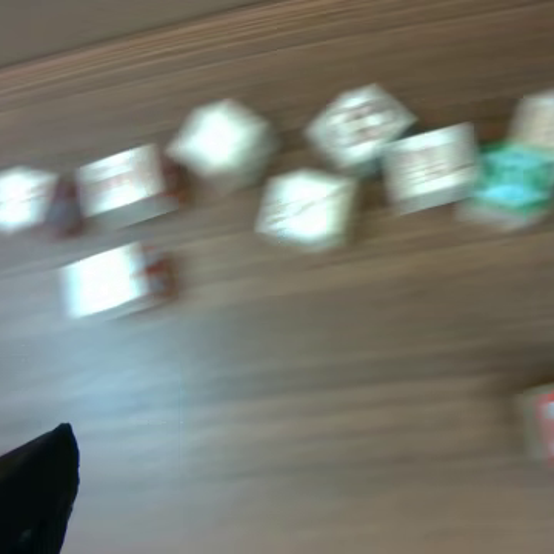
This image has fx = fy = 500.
<question>If the hand keeps moving straight where it points, how far until the fingertips are level with the baseball cube at pixel (430, 160)? Give it in centimeters.</question>
<answer>16.9 centimetres.</answer>
<question>Determine whether the baseball cube at pixel (430, 160) is positioned to the right of the gripper in the frame.</question>
<answer>Yes.</answer>
<question>As seen by the hand camera, should the hand move up or down to line up on the baseball cube at pixel (430, 160)?</question>
<answer>Up.</answer>
